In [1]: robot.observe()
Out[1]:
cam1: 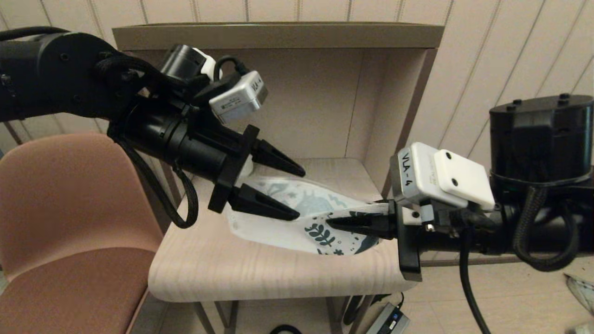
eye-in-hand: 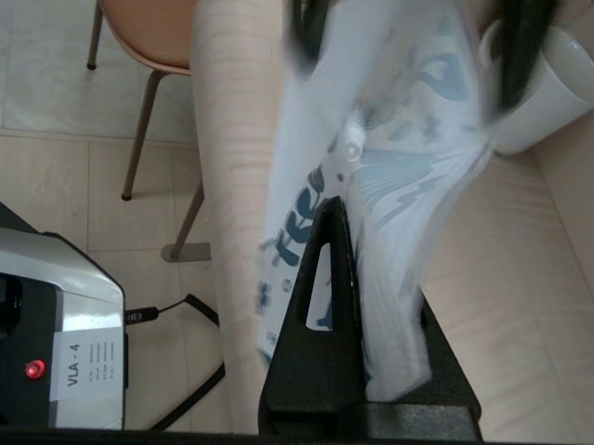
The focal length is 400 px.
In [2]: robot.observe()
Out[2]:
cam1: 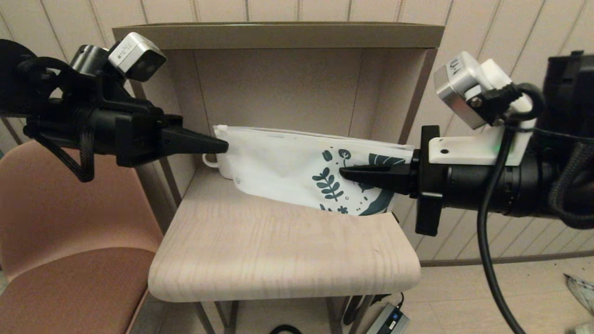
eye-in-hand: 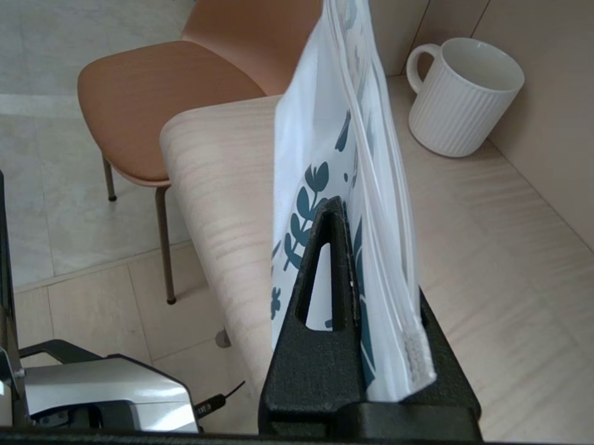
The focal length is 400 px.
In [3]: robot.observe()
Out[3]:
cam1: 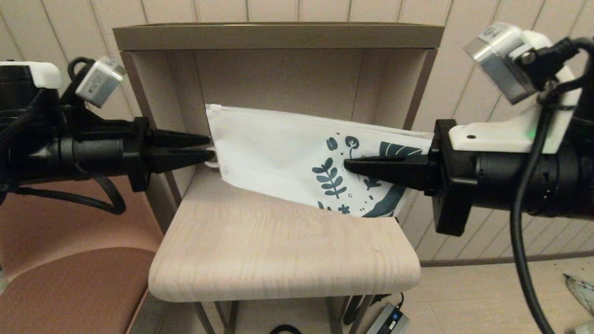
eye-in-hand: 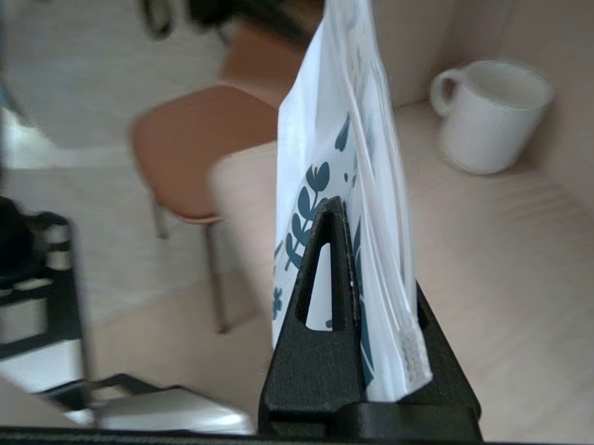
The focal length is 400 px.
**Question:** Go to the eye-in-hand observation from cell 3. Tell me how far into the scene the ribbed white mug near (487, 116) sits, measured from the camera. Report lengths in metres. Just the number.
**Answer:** 0.391

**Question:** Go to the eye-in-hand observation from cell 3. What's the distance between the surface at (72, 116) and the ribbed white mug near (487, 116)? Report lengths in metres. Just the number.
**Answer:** 1.845

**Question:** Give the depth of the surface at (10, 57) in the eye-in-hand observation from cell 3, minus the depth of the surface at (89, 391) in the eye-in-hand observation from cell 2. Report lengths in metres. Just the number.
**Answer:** 1.481

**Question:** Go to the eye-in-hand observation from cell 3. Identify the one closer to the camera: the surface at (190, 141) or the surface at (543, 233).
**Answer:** surface at (543, 233)

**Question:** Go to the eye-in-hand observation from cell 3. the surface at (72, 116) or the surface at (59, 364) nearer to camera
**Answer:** surface at (59, 364)

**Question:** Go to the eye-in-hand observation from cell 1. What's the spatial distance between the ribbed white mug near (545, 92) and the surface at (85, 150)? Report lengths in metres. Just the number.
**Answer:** 1.026

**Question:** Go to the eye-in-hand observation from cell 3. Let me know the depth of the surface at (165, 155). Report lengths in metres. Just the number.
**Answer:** 0.892

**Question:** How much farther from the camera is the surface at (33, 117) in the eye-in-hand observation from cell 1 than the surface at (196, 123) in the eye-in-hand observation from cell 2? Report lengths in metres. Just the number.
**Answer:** 0.598

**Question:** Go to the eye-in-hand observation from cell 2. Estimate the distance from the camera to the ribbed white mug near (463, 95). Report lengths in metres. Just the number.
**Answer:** 0.375

